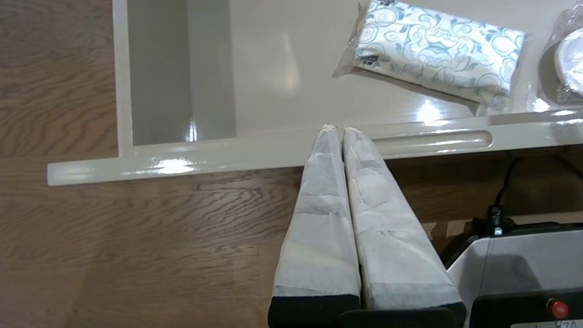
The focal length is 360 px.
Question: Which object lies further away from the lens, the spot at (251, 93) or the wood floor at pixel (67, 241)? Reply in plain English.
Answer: Comparing how far the spot at (251, 93) and the wood floor at pixel (67, 241) are from the camera, the farther is the wood floor at pixel (67, 241).

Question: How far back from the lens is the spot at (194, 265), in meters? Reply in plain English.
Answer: The range from the camera to the spot at (194, 265) is 0.905 m.

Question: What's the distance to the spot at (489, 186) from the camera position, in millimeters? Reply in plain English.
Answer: Seen from the camera, the spot at (489, 186) lies at a depth of 820 mm.

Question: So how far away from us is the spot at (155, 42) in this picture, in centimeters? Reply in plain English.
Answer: The distance between the lens and the spot at (155, 42) is 41.1 cm.

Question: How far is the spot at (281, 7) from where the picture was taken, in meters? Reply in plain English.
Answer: From the lens, the spot at (281, 7) is about 0.497 m away.

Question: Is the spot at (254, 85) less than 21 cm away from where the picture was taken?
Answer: No.

